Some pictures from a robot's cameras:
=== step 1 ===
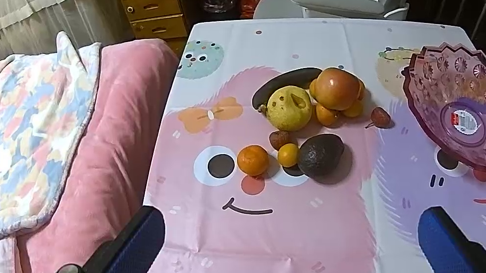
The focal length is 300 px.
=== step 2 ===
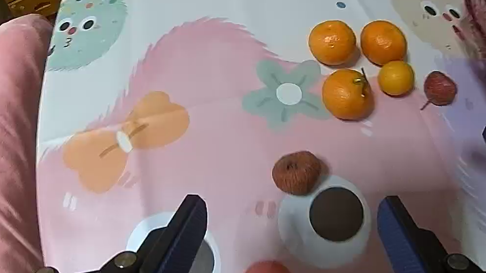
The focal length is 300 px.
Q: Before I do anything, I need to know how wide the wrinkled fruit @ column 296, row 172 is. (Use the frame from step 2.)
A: Approx. 0.032 meters.
